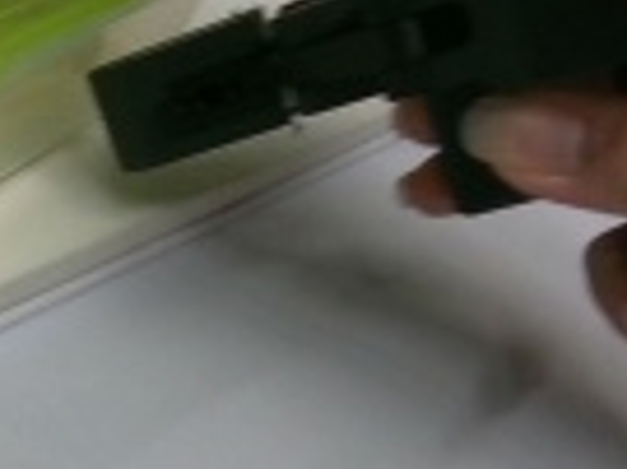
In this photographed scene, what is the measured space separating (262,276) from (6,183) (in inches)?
2.77

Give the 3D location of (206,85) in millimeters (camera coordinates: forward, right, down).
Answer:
(213, -23, -31)

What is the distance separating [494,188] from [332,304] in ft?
0.183

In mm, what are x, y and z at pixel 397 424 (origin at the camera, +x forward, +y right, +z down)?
(238, 18, 44)

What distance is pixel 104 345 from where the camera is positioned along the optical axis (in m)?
0.219

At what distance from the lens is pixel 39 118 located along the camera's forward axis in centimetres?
22.3

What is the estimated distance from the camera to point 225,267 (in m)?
0.259

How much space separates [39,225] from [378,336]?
91 millimetres

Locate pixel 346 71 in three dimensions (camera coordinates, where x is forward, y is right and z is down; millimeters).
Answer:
(204, 5, -31)

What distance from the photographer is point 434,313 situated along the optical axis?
27.7cm

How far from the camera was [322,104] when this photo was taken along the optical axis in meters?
0.210

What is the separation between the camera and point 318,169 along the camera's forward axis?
30.9 cm

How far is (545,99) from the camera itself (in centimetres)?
20.7

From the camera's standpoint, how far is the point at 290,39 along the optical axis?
20.6 centimetres

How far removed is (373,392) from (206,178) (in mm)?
69

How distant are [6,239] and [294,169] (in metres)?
0.104

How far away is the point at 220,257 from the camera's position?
261 millimetres
